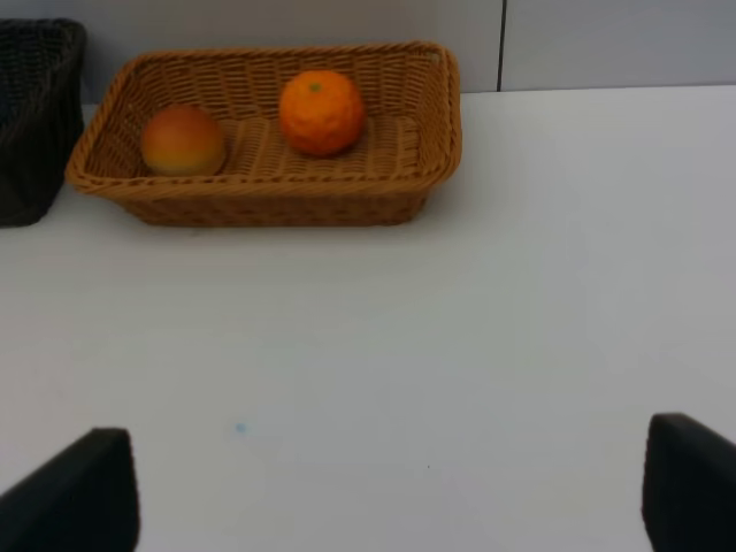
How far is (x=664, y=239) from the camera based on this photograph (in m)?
0.520

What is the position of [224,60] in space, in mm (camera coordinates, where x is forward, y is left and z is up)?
(604, 125, 186)

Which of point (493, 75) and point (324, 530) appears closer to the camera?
point (324, 530)

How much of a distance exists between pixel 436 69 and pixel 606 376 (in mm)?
298

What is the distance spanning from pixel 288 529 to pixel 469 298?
0.653ft

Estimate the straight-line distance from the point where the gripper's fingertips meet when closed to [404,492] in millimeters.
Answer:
298

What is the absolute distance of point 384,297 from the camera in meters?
0.501

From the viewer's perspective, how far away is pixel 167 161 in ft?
1.783

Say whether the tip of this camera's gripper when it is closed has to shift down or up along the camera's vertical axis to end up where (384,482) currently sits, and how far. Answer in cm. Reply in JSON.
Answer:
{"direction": "down", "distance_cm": 8.9}

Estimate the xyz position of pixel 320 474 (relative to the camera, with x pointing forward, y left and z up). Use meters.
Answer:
(0.414, 0.029, -0.116)

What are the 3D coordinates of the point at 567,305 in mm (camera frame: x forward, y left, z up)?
(485, -136, -19)

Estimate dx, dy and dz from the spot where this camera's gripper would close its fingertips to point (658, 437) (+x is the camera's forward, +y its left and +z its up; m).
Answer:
(-0.003, -0.045, 0.003)

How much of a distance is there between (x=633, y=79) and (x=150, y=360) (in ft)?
1.586

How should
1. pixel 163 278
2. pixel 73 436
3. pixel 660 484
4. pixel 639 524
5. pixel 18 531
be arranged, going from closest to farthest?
1. pixel 18 531
2. pixel 660 484
3. pixel 639 524
4. pixel 73 436
5. pixel 163 278

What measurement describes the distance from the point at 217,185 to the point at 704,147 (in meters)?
0.396

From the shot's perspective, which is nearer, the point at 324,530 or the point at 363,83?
the point at 324,530

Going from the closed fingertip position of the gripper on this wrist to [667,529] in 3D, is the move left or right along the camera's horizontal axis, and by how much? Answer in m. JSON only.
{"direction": "right", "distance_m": 0.046}

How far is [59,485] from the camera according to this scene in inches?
3.58

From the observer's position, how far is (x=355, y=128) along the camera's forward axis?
1.903 ft

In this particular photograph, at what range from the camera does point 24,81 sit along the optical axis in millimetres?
617

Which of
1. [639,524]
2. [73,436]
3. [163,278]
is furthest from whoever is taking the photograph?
[163,278]

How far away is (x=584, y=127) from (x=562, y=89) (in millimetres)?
58

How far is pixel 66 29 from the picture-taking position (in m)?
0.586

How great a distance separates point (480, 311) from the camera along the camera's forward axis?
1.599 ft

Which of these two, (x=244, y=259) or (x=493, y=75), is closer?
(x=244, y=259)

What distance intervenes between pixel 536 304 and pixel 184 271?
26.1 centimetres

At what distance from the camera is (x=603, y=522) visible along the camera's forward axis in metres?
0.385
